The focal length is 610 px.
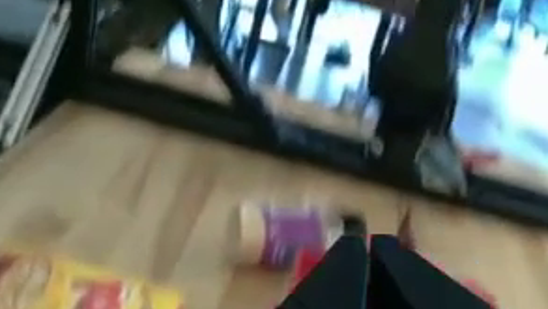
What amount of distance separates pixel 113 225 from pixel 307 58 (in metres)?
2.562

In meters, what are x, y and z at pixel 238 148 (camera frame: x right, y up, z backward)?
(-0.037, 0.006, -0.670)

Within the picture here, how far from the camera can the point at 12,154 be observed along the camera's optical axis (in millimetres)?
567

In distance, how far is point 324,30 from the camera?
118.66 inches

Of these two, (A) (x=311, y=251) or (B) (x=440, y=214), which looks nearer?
(A) (x=311, y=251)

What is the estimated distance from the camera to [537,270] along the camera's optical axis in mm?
583

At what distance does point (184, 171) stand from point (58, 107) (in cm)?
16.4

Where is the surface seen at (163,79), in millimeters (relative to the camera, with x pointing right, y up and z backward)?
(-132, 91, -753)

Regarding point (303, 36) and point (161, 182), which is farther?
point (303, 36)

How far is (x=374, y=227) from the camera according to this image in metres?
0.593

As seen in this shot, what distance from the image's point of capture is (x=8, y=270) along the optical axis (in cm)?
38.3

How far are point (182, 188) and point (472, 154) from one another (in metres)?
0.373

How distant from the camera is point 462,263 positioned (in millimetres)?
569

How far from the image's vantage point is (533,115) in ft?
10.982

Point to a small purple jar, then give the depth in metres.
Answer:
[287,229], 0.489 metres

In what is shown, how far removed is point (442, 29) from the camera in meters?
0.565

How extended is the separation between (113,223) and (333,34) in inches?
102.27

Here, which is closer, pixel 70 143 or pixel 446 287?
pixel 446 287
